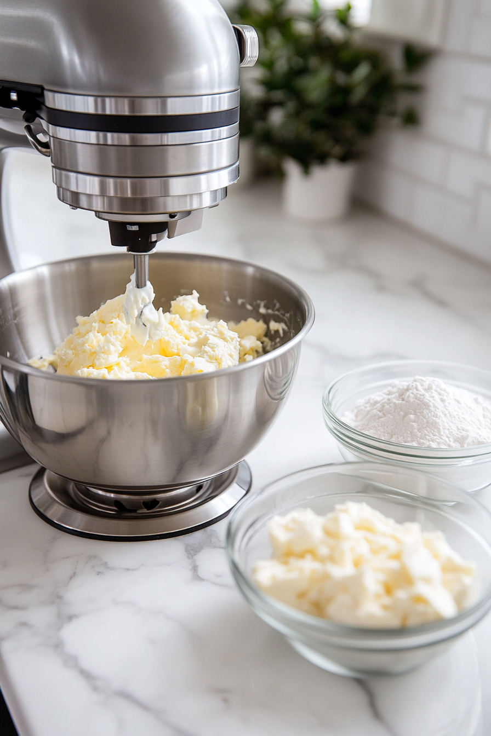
Q1. To grasp the white ceramic planter, what opening width is needed (inches)?
A1. 3.9

Q2. How far does the white ceramic planter lie from the point of view of this shot (inches)?
A2. 60.9

Q3. Based on this photo, what's the distance between the mixer bowl base ring located at column 143, row 519 and the white ceramic planter located at column 318, row 190 (inches)?
A3. 33.9

Q4. Along the viewing direction, how far away is the black band on mixer (inches)?
A4. 26.8

Q5. From end to end, how long is the black band on mixer (inches)?
A5. 4.9

Q6. So how long's the mixer bowl base ring (inches)?
A6. 6.2

Q7. Tell me the distance from the camera to the mixer bowl base ring. I need it in inches.
A7. 30.9

